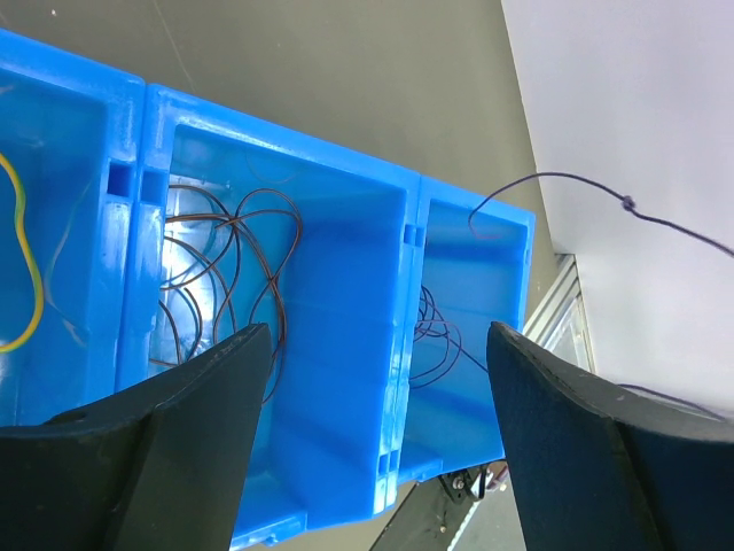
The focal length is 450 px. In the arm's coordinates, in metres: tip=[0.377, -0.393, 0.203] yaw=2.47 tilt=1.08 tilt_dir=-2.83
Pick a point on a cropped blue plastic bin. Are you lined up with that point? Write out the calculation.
Cropped blue plastic bin: at (70, 109)
Spot straight below the gripper: (175, 299)
Error right in the picture ≈ -0.070 m
Error up in the picture ≈ 0.077 m
Picture right, in the arm's axes = (cos(yaw), sin(yaw)) = (cos(2.47), sin(2.47)) = (-0.783, 0.622)
Picture up, in the arm's axes = (-sin(yaw), cos(yaw)) = (-0.622, -0.783)
Move = error right × picture right + error up × picture up = -0.070 × (-0.783, 0.622) + 0.077 × (-0.622, -0.783) = (0.007, -0.104) m
New position = tip + move = (0.377, -0.393) + (0.007, -0.104) = (0.384, -0.497) m
Distance to move = √(0.007² + (-0.104)²) = 0.104 m
Lined up (within 0.02 m)? 0.104 ≥ 0.02, so no
